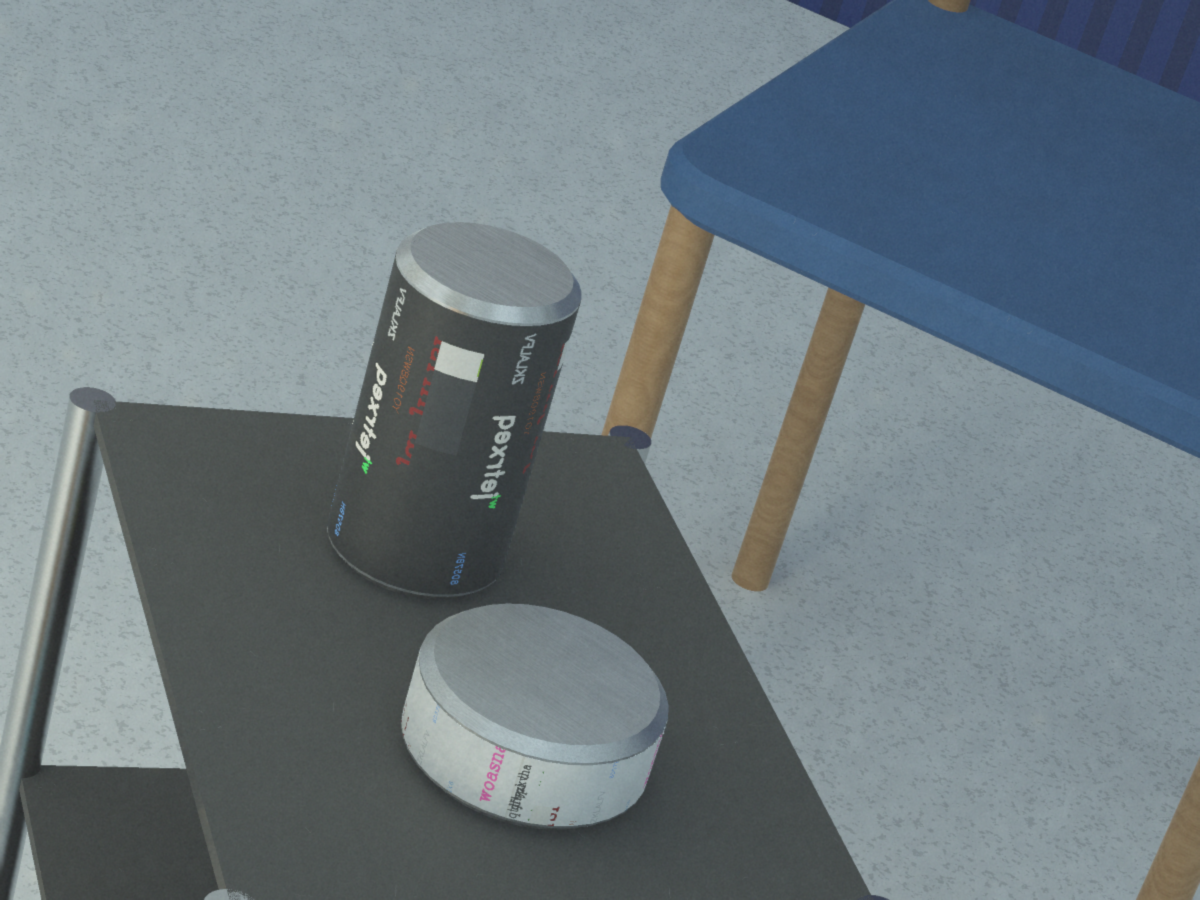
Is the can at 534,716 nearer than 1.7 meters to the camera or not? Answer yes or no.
yes

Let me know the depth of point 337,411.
around 2.23 meters

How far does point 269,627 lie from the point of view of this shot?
around 1.04 meters

